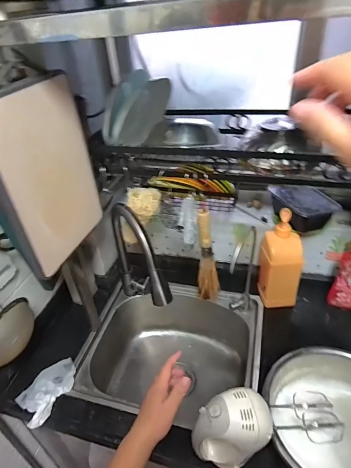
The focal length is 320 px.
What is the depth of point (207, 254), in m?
0.72
